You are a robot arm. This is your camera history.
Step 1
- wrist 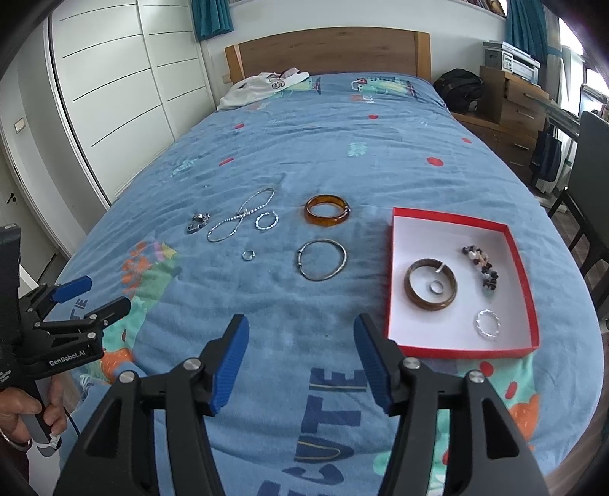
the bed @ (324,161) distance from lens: 0.510 metres
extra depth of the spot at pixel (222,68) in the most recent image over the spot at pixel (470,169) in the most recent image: 1.005 metres
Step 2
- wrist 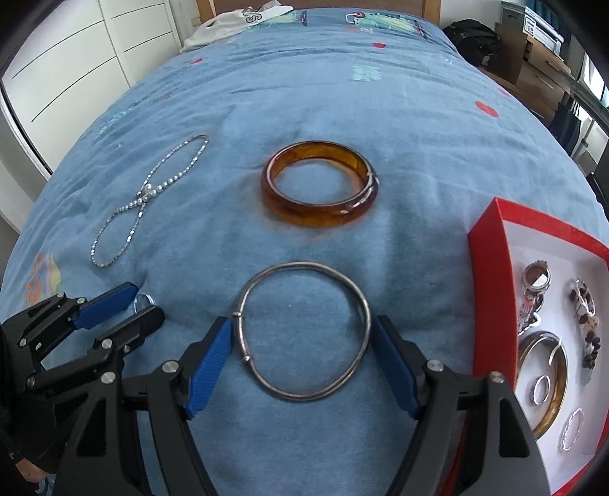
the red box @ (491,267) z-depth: 0.092 metres
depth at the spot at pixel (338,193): 0.141 metres
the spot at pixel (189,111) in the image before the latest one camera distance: 1.404 metres
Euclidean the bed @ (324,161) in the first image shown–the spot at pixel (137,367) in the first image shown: 0.545 metres
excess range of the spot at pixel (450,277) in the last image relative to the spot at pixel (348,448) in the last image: 0.029 metres
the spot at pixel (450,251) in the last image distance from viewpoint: 0.114 metres
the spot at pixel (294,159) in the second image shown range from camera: 0.158 metres
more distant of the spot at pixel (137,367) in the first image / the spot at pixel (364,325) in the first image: The spot at pixel (137,367) in the first image
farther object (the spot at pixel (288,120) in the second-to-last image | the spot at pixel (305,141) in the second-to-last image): The spot at pixel (288,120) in the second-to-last image
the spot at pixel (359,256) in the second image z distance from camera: 0.120 metres
